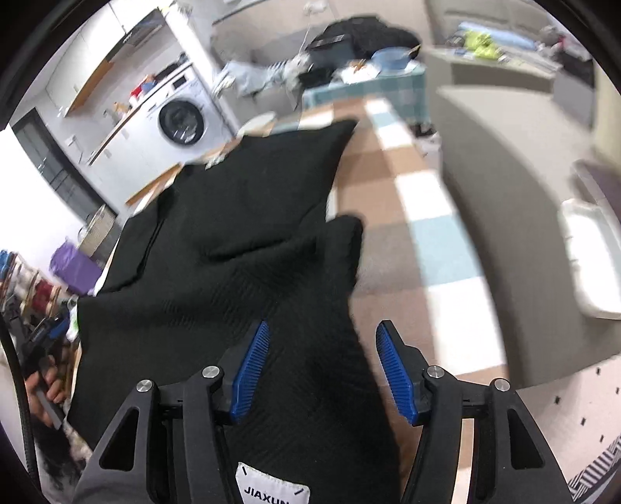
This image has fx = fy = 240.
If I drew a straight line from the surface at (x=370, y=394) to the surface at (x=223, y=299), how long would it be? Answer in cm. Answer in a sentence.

The actual distance between the surface at (x=370, y=394) and the surface at (x=223, y=299) is close to 13.5 centimeters.

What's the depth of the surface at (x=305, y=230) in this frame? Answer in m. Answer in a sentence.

From the lens, the surface at (x=305, y=230) is about 0.200 meters away.

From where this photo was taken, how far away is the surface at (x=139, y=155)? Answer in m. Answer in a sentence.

The depth of the surface at (x=139, y=155) is 1.895 meters.

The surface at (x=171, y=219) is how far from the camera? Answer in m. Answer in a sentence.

In this image, the depth of the surface at (x=171, y=219) is roughly 0.345 meters.

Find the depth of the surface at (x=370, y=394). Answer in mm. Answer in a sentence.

The surface at (x=370, y=394) appears at a camera distance of 119 millimeters.

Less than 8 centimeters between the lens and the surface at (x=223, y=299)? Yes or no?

no

